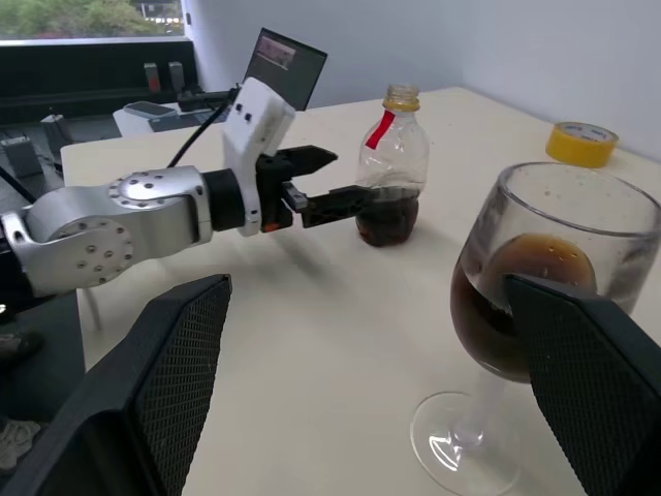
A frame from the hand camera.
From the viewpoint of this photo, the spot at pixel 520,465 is 24.4 centimeters away.
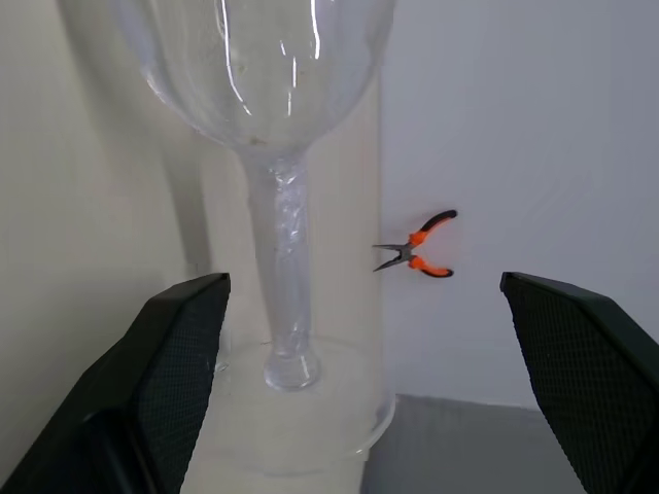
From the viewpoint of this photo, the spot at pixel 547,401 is 8.4 centimeters away.
